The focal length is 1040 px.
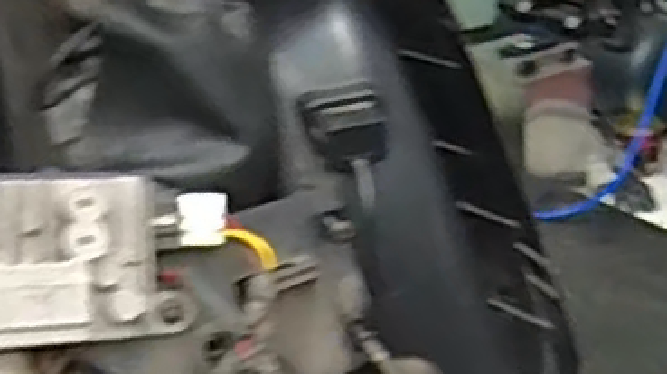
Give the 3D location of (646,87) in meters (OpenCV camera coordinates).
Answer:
(0.694, -0.218, 2.235)

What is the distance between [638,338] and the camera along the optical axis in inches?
64.49

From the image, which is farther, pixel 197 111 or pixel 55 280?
pixel 197 111

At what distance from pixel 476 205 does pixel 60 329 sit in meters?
0.25

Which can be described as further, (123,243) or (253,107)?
(253,107)

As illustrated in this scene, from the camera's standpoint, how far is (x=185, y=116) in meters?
0.43

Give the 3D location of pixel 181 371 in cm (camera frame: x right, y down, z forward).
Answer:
(-5.6, 6.9, 40.7)

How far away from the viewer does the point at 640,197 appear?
214.9 cm

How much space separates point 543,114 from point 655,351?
71.7 centimetres

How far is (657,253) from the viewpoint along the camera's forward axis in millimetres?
1936

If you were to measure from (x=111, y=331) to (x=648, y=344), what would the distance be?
4.527 ft

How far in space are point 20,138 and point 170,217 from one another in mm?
148

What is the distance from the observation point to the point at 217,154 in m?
0.43

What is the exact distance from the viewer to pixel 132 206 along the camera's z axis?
390mm

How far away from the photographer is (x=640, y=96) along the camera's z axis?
2.25 meters

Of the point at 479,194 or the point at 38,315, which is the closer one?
the point at 38,315

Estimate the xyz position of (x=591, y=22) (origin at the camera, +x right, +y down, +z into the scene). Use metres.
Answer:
(0.585, -0.371, 2.279)

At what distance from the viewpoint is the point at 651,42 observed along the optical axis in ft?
7.37

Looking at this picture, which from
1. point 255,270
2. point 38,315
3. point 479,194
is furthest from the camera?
point 479,194

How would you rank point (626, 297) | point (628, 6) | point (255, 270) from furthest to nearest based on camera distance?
point (628, 6)
point (626, 297)
point (255, 270)

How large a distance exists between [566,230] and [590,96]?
15.12 inches

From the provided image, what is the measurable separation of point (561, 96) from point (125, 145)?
183.5 cm

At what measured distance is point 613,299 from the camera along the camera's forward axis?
1.75 meters
